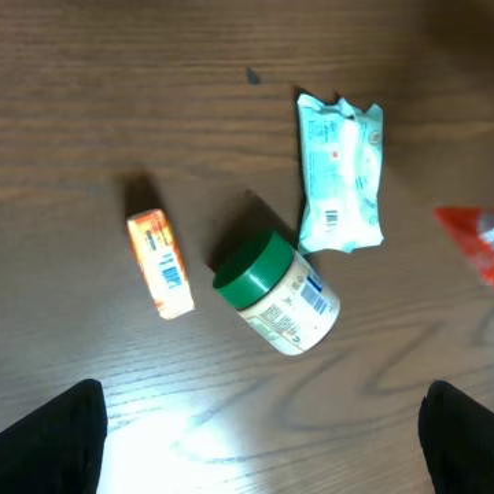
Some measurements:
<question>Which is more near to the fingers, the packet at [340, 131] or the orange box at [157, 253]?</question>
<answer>the orange box</answer>
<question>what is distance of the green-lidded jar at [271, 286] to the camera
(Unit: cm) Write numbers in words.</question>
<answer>thirty-two centimetres</answer>
